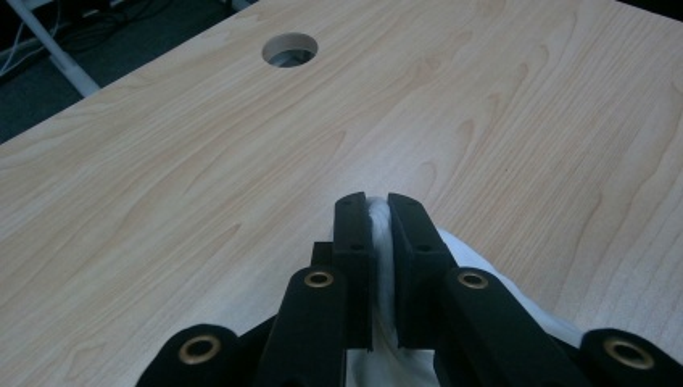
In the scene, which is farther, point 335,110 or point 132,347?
point 335,110

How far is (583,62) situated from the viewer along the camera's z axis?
283 millimetres

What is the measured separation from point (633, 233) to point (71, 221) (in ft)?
1.12

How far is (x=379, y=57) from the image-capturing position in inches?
11.68

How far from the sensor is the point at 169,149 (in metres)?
0.25

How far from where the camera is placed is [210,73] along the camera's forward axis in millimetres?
295

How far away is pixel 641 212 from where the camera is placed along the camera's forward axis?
20.9 centimetres

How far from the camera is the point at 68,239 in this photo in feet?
0.70

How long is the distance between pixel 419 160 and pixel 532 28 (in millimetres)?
187

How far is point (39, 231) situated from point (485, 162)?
29.1 centimetres

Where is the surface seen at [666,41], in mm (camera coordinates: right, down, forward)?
(273, -128, 293)

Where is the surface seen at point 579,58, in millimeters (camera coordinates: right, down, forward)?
(195, -111, 286)

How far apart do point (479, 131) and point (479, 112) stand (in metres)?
0.02

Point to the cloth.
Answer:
[466,249]

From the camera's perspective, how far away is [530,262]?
7.66 inches

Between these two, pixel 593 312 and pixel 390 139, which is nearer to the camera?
pixel 593 312

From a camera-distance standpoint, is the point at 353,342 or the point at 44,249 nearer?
the point at 353,342

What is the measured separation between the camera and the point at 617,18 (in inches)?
12.31
